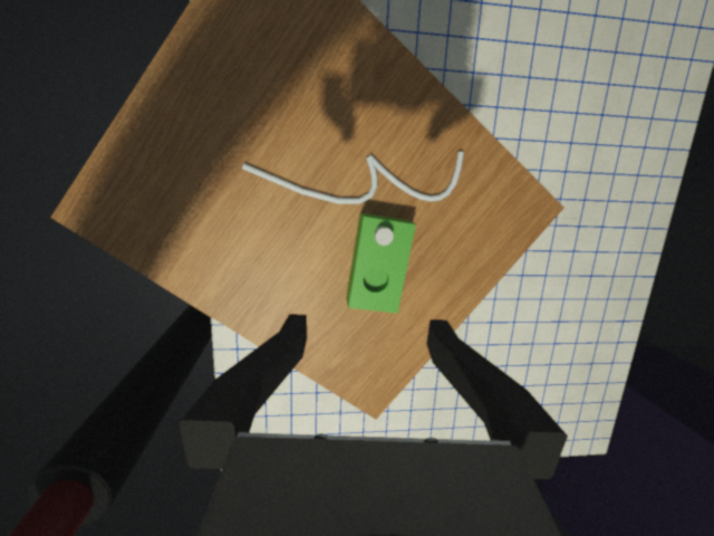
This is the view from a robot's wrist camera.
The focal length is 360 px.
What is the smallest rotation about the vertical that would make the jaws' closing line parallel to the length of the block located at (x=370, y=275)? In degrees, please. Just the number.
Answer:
83
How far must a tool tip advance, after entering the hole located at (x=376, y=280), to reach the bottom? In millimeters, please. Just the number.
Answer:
10
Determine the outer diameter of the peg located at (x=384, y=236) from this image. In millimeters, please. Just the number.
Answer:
17
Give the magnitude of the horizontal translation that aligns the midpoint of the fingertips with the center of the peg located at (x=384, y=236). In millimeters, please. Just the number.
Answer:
46
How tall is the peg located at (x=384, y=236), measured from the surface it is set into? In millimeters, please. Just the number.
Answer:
12
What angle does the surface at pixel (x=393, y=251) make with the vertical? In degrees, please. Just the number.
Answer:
90
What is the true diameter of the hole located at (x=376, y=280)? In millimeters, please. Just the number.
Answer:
28
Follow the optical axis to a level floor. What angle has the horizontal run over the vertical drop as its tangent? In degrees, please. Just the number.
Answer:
17
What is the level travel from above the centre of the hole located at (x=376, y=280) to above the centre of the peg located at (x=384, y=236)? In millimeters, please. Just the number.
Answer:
49
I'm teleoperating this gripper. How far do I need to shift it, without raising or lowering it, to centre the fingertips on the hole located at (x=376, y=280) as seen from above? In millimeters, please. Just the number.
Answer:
49
